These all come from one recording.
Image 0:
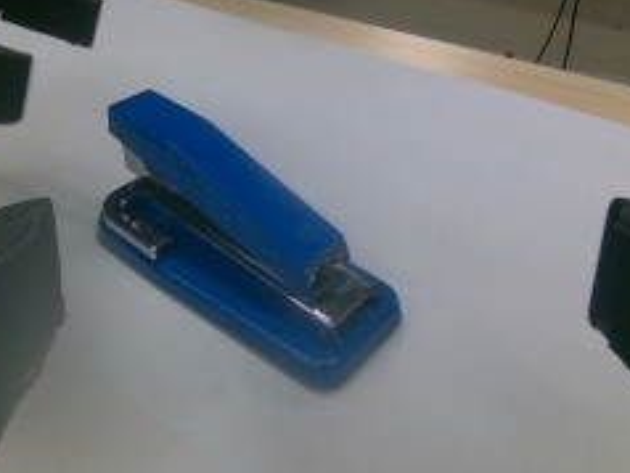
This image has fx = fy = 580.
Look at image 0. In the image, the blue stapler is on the left.
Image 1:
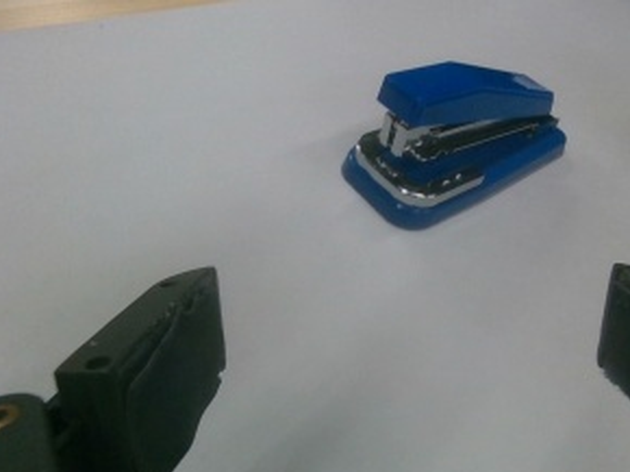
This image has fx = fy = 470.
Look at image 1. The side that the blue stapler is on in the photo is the right.
